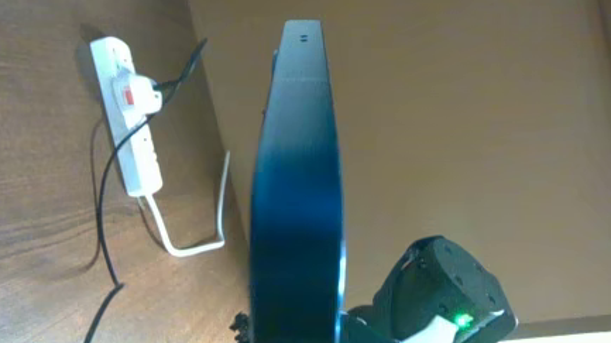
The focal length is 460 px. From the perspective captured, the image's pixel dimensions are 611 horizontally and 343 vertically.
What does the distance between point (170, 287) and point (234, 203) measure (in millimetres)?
354

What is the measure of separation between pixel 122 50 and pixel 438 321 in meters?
0.545

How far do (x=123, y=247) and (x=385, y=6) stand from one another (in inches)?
25.51

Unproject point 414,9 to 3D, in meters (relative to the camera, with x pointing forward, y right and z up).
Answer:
(0.875, 0.207, 0.309)

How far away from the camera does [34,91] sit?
467 millimetres

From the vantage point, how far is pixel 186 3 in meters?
0.966

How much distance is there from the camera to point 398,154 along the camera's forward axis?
89.9 cm

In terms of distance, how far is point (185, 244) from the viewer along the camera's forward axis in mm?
718

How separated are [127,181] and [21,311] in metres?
0.227

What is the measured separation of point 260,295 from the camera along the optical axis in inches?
2.20

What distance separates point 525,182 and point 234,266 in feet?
1.898

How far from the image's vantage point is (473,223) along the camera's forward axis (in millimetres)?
879

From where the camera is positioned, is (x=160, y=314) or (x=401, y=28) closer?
(x=160, y=314)

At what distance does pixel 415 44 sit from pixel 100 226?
646 mm

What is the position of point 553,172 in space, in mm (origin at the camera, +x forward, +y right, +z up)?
(850, 463, -3)

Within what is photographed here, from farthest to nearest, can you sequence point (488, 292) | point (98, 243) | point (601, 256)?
1. point (601, 256)
2. point (98, 243)
3. point (488, 292)

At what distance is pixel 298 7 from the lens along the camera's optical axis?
92.9cm

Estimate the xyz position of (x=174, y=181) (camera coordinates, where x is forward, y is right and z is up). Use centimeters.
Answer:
(72.9, -20.9, -1.6)

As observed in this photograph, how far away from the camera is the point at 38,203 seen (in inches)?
17.25

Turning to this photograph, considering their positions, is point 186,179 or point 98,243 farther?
point 186,179

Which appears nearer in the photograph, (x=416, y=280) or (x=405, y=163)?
(x=416, y=280)

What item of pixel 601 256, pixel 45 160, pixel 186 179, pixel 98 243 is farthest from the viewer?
pixel 601 256

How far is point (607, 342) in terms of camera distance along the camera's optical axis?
3.325 feet
